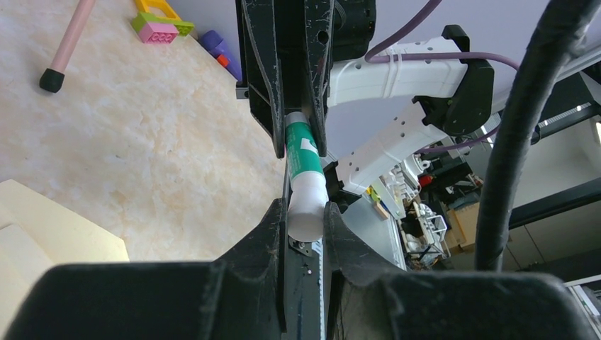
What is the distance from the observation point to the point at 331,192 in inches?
22.87

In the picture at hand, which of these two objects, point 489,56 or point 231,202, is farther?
point 231,202

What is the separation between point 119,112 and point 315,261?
43.9 cm

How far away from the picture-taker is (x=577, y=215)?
3.731m

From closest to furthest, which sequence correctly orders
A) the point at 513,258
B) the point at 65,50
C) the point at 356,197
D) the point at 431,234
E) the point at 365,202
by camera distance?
the point at 65,50
the point at 356,197
the point at 365,202
the point at 431,234
the point at 513,258

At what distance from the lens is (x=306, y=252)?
0.617 metres

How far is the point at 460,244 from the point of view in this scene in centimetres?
397.2

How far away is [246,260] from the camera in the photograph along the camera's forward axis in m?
0.078

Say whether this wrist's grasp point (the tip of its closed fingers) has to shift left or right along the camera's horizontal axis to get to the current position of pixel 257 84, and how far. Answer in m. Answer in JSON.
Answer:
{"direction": "left", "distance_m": 0.036}

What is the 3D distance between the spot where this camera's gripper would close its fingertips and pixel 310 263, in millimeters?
496

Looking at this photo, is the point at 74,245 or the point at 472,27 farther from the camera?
the point at 472,27

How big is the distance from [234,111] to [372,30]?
41.6 centimetres

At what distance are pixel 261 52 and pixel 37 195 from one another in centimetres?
28.2

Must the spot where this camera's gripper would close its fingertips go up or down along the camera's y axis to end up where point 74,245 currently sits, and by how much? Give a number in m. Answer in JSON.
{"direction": "down", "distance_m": 0.057}

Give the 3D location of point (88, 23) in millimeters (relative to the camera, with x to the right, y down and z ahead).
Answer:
(-328, -222, 456)

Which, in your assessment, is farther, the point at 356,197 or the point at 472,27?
the point at 472,27

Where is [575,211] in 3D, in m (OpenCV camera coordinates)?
(3.329, 0.510, 3.729)

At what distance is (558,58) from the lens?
67 millimetres

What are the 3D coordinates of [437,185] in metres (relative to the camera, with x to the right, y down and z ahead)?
(1.840, 0.211, 4.254)

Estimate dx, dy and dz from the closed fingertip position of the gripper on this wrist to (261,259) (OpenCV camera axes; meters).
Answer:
(-0.011, 0.004, -0.071)

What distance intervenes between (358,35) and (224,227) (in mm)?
343

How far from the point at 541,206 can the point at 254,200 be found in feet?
14.574

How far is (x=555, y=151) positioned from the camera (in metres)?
3.885

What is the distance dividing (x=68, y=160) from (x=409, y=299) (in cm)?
42.3

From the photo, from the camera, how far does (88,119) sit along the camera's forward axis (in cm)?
38.8

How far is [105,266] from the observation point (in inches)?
1.32

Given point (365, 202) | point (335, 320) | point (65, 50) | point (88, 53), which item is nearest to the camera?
point (335, 320)
